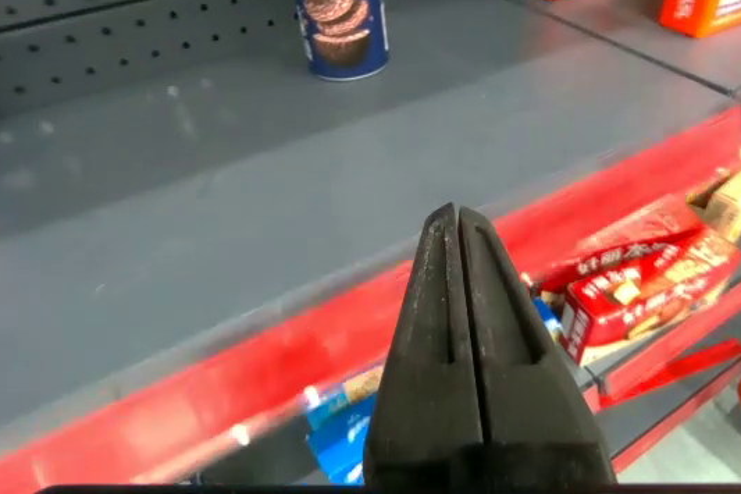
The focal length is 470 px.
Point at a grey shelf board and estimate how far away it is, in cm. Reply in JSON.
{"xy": [198, 196], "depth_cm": 26.7}
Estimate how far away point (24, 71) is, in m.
0.337
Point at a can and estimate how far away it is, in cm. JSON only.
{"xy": [339, 16], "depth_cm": 31.3}
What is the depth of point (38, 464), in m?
0.172
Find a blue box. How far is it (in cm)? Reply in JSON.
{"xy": [337, 443], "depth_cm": 44.6}
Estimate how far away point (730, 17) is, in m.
0.370
